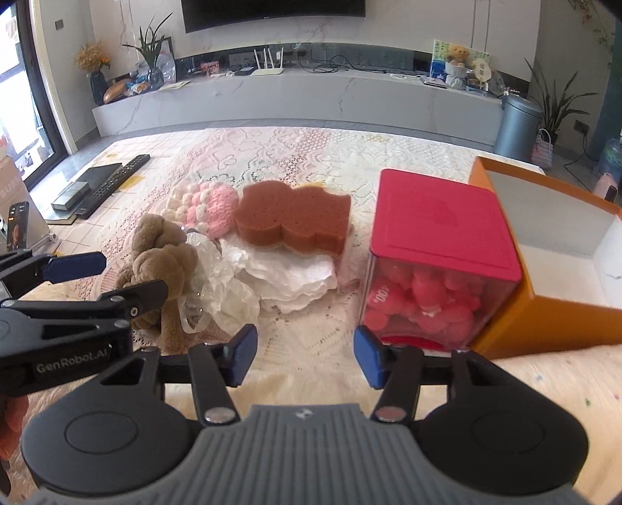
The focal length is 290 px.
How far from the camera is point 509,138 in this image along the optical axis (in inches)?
47.90

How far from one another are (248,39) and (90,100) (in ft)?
5.299

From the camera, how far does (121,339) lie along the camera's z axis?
102mm

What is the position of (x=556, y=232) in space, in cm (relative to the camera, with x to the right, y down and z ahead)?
(35.5, -4.3, 30.0)

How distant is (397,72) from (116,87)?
2098 mm

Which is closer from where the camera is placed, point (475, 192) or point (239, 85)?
point (475, 192)

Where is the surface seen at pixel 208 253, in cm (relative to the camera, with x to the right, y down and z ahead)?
(-8.7, -0.8, 24.9)

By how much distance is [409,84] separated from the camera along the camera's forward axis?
1329mm

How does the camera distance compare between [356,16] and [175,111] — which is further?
[175,111]

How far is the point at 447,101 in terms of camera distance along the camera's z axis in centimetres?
133.8

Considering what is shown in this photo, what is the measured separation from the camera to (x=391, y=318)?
23.6cm

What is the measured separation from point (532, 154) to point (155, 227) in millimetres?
1877

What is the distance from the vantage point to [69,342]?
0.078m

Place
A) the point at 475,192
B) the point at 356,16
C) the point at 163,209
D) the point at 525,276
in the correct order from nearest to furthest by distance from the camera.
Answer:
1. the point at 525,276
2. the point at 475,192
3. the point at 163,209
4. the point at 356,16

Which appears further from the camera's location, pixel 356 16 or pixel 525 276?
pixel 356 16

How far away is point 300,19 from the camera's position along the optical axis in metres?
1.332

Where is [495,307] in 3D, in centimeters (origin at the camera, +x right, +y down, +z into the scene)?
(14.3, 3.4, 18.8)

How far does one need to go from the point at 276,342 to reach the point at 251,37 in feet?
6.538

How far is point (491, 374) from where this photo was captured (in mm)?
66

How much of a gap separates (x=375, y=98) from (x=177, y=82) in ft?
4.585

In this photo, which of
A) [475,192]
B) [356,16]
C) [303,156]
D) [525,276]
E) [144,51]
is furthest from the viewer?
[144,51]

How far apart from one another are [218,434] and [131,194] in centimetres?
53.6

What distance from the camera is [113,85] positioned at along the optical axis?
1.645 m
